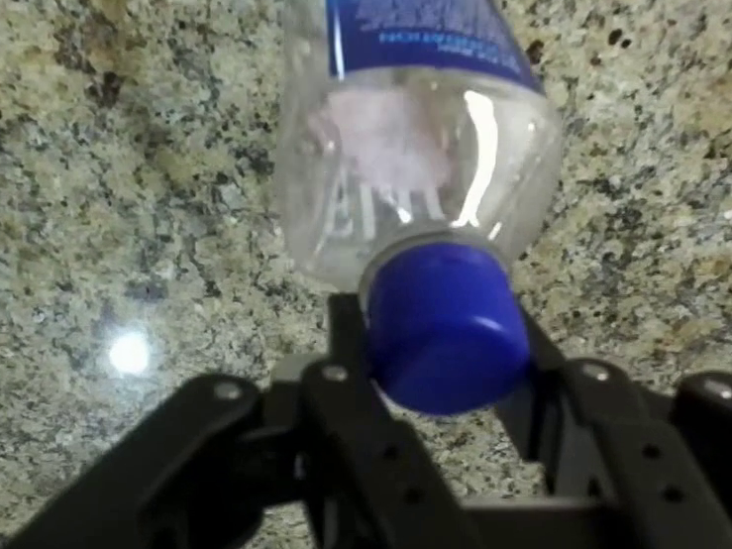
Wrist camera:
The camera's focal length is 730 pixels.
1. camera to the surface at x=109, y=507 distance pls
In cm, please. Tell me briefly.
Looks like 9.1 centimetres.
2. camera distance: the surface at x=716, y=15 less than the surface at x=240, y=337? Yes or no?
yes
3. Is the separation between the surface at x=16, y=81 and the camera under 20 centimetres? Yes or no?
no
